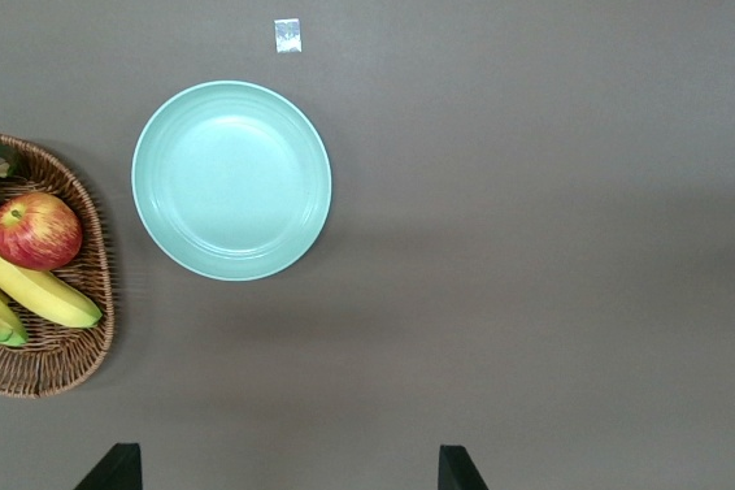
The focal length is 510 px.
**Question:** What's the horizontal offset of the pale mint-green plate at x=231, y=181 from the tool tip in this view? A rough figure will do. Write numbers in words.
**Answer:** nine centimetres left

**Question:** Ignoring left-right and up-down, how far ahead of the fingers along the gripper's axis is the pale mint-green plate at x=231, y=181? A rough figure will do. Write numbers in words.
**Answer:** thirty-seven centimetres

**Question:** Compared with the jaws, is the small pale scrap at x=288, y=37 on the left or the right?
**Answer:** left

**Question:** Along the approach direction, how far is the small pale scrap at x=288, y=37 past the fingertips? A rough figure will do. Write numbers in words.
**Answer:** thirty-five centimetres

